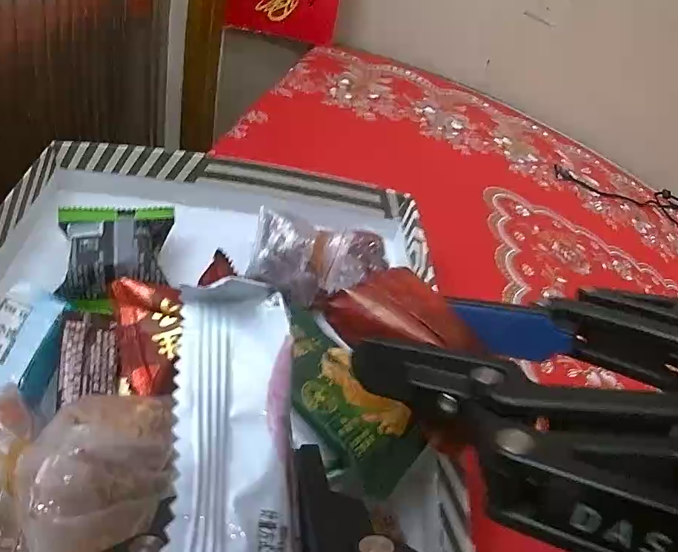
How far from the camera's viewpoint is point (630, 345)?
0.127 meters

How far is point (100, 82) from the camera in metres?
0.455

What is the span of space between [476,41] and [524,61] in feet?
0.270

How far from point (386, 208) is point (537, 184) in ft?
0.888

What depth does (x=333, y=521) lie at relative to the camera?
8.4cm

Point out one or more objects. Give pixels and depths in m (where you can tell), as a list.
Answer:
- green-and-black packet (110, 254): 0.188 m
- green packet (347, 409): 0.154 m
- black cord (673, 209)

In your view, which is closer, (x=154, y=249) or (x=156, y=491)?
(x=156, y=491)

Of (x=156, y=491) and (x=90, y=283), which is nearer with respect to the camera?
(x=156, y=491)

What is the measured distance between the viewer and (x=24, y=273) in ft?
0.641

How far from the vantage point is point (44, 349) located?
0.493 feet

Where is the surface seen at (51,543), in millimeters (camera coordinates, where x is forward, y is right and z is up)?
(84, -72, -67)

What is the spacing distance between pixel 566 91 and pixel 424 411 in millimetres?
705

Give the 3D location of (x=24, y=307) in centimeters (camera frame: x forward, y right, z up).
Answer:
(15.8, -13.1, -1.0)

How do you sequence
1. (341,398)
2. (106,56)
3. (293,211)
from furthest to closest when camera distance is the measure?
(106,56) → (293,211) → (341,398)

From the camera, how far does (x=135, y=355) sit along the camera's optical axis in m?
0.163

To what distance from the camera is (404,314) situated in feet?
0.481

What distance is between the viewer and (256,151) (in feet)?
1.106

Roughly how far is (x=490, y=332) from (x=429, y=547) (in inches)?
3.36
